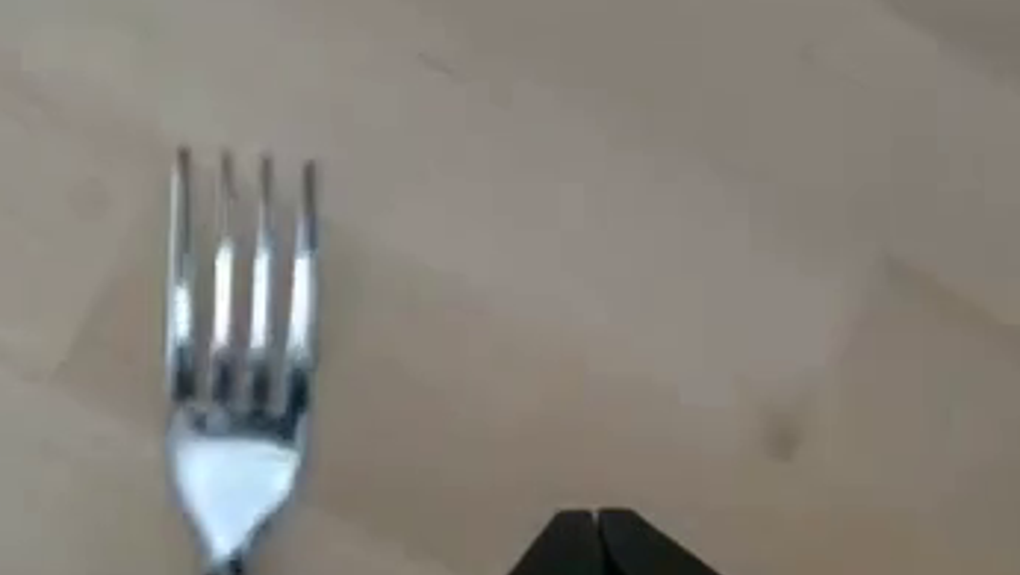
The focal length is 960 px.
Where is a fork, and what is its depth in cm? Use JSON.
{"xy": [234, 387], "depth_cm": 16.9}
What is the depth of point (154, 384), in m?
0.168
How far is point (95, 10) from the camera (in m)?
0.169
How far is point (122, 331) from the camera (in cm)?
16.7
